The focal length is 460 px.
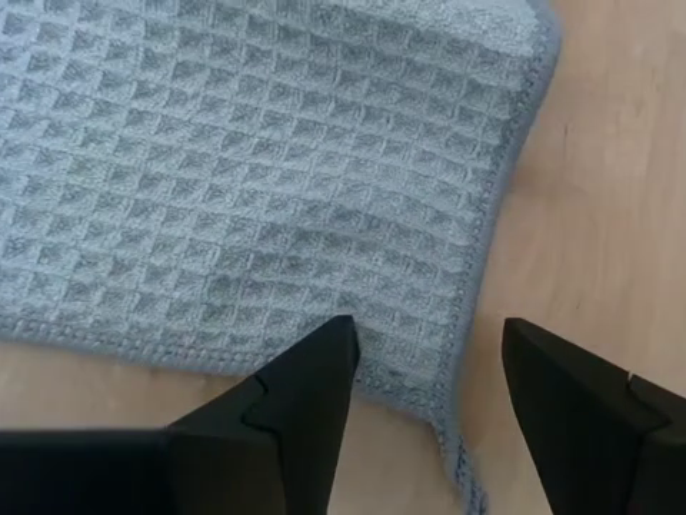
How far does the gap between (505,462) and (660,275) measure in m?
0.065

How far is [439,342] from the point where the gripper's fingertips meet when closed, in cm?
0.5

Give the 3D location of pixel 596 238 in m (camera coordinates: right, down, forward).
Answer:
(0.067, -0.005, 0.117)

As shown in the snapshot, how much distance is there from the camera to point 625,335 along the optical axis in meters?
0.116

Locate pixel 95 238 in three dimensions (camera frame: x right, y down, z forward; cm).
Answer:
(-5.5, -0.4, 10.9)

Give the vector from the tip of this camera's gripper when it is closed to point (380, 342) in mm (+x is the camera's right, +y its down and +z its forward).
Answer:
(-11, 0, 4)

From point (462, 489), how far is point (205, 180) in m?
0.097

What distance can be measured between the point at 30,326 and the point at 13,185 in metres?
0.032

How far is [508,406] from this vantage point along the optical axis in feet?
0.376

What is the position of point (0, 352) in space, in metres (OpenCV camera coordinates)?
(-0.076, 0.021, 0.109)

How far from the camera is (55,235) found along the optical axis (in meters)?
0.109

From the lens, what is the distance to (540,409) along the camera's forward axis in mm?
81

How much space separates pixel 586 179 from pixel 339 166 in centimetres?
6.5

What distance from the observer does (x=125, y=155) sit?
11.1cm

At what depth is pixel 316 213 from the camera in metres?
0.110

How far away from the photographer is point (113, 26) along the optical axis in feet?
0.359

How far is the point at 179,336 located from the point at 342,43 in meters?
0.078

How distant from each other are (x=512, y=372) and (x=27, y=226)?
11.1 cm

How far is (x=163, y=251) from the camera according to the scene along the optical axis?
0.359ft

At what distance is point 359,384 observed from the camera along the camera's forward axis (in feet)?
0.365

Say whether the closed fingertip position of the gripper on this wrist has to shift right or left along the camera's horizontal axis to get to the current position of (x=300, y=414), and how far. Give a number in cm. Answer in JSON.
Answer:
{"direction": "left", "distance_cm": 2.7}

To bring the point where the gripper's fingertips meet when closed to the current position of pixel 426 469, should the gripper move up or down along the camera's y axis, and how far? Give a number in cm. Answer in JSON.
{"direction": "down", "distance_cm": 3.3}
